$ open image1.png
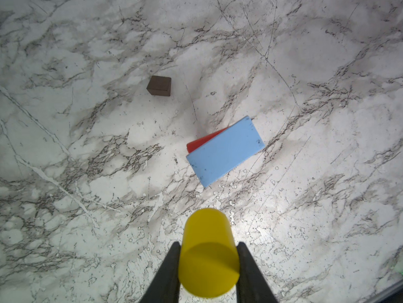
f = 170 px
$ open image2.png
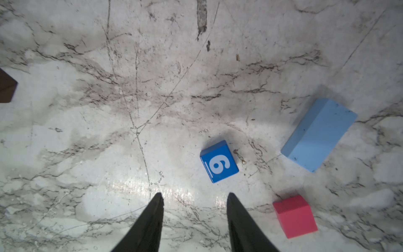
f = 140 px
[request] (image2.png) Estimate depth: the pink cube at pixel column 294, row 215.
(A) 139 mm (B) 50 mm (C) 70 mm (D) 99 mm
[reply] A
